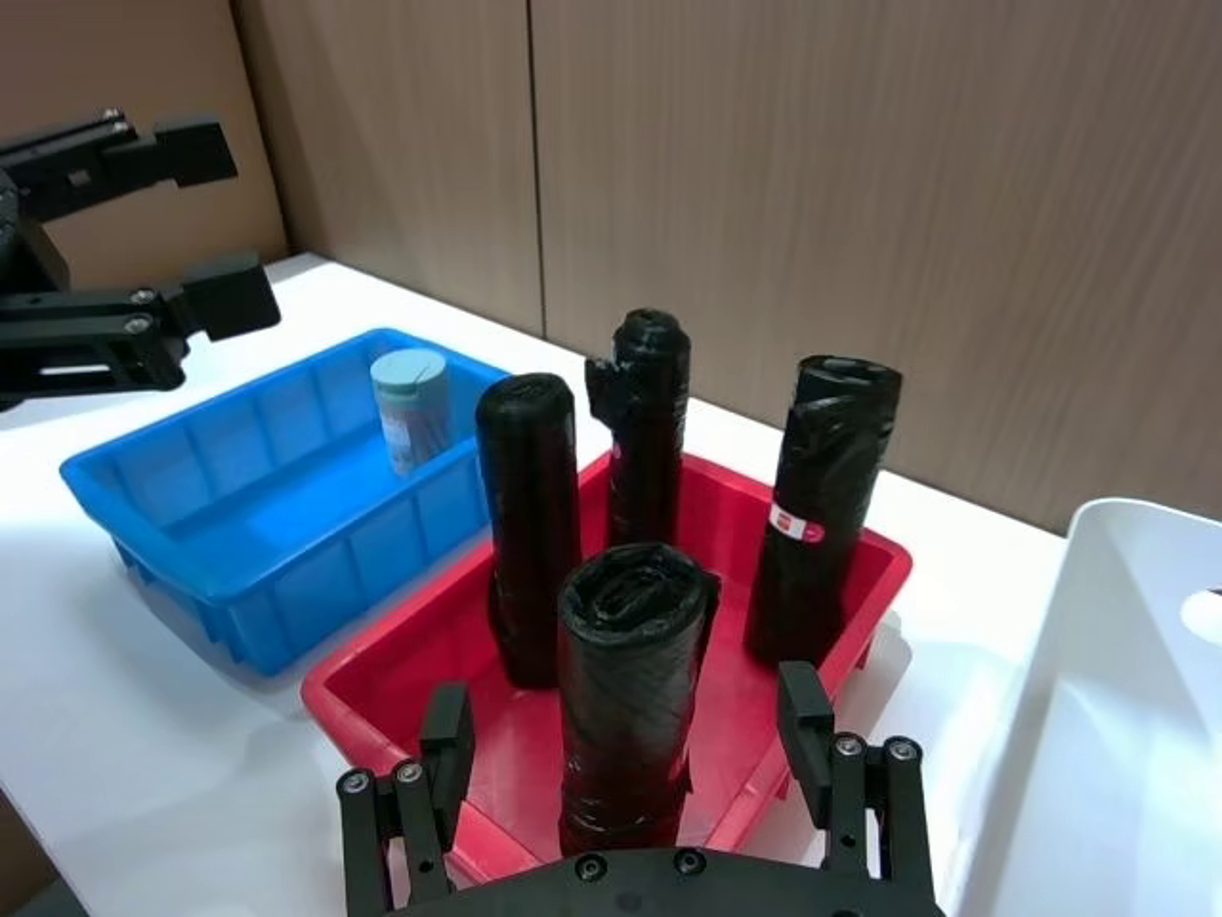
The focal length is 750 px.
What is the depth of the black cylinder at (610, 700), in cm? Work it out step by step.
Physical span ≈ 4.1 cm
Edges: (562, 700), (694, 700)
Apparent span = 694 - 562 = 132 px
Depth = focal length * physical span / apparent span = 750 * 4.1 / 132 = 23.3 cm
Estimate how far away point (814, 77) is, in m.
0.455
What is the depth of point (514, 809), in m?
0.334
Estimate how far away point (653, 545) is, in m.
0.238
